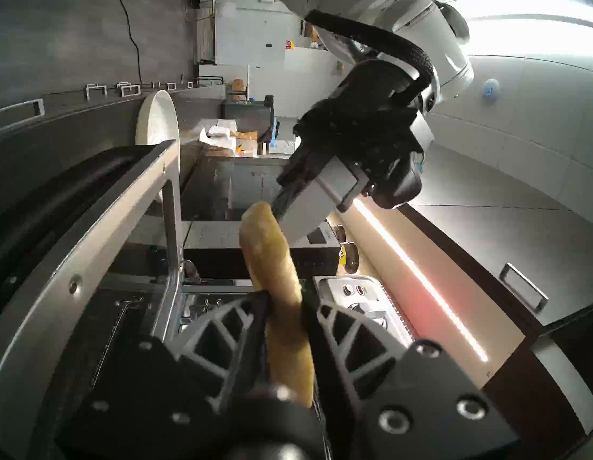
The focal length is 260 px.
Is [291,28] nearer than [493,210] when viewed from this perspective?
No

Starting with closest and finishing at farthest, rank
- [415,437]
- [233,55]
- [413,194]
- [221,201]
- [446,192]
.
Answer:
[415,437] → [413,194] → [221,201] → [446,192] → [233,55]

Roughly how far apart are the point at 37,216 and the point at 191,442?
15.6 cm

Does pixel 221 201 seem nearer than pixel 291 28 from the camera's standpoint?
Yes

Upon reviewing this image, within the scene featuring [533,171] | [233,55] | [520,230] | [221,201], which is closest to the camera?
[221,201]

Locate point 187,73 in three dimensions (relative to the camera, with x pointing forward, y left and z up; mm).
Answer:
(3870, 1754, 2547)

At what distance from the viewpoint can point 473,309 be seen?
20.75 inches

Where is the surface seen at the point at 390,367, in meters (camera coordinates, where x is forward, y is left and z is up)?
(0.072, -0.027, -0.039)

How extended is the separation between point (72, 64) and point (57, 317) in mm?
1831

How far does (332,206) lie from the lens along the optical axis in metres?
0.171

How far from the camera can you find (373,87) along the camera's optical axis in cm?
17.8

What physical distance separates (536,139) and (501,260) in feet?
5.982

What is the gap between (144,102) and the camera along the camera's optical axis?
330 millimetres

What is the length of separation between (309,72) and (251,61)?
1117 mm

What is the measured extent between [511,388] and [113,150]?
2.259 feet

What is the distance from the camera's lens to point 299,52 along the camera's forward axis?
4.625 meters

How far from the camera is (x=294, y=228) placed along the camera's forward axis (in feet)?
0.538

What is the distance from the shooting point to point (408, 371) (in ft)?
0.208

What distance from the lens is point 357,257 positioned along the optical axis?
2.546 ft

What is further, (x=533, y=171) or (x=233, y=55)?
(x=233, y=55)

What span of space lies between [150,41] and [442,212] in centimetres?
299.0

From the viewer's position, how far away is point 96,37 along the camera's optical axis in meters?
1.309

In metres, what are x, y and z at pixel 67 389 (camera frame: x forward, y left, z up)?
(0.165, 0.184, -0.131)
